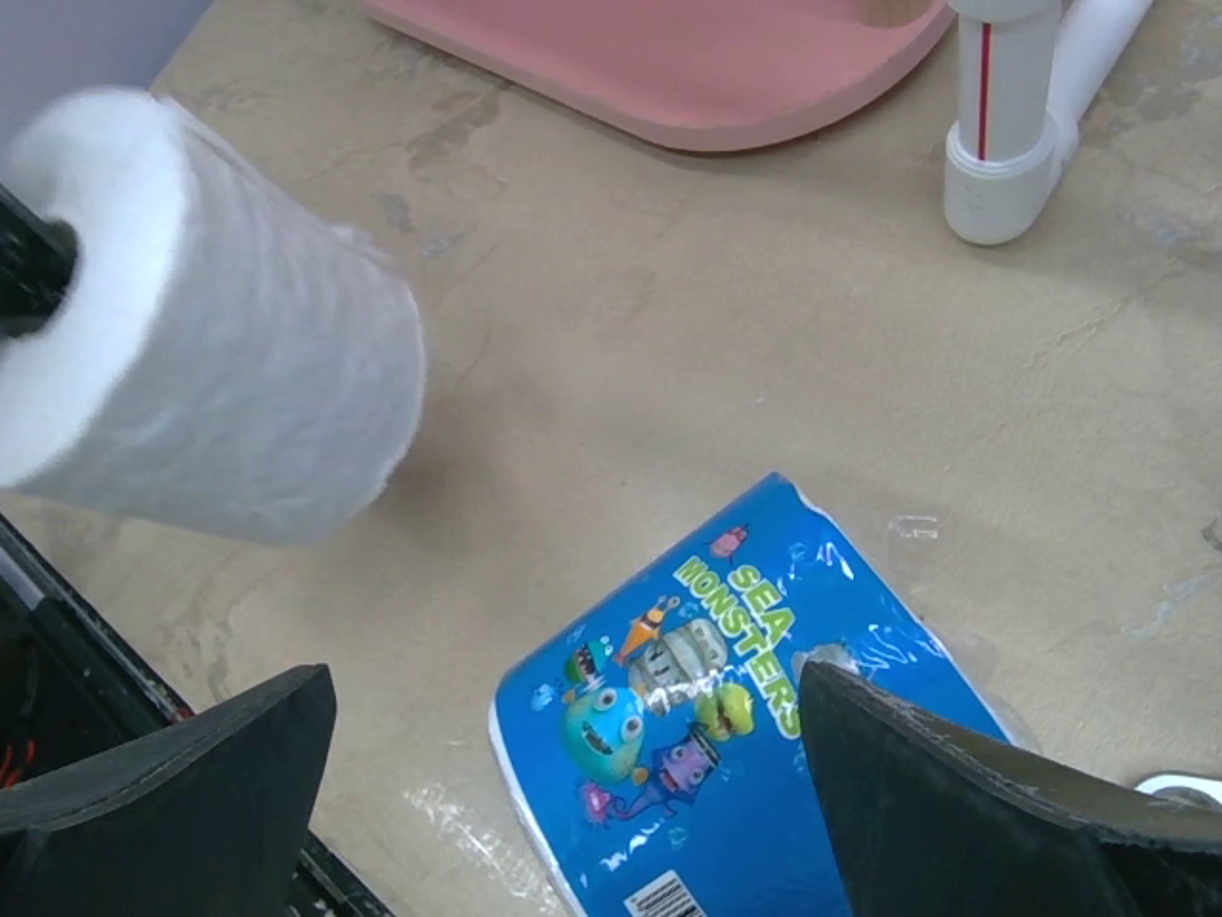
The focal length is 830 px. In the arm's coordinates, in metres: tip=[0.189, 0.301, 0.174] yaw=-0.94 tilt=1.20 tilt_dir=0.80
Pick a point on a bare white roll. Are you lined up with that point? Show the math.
Bare white roll: at (205, 402)
Spot straight below the gripper: (652, 714)
Error right in the picture ~ -0.097 m
Error up in the picture ~ 0.076 m
Picture right, in the arm's axes = (cos(yaw), sin(yaw)) = (cos(-0.94), sin(-0.94)) = (0.590, -0.808)
Picture up, in the arm's axes = (-sin(yaw), cos(yaw)) = (0.808, 0.590)
Move = error right * picture right + error up * picture up = -0.097 * (0.590, -0.808) + 0.076 * (0.808, 0.590) = (0.004, 0.123) m
Goal = tip + move = (0.189, 0.301) + (0.004, 0.123) = (0.193, 0.424) m
Distance to move = sqrt(0.004**2 + 0.123**2) = 0.123 m
Lined up (within 0.02 m)? 0.123 >= 0.02, so no
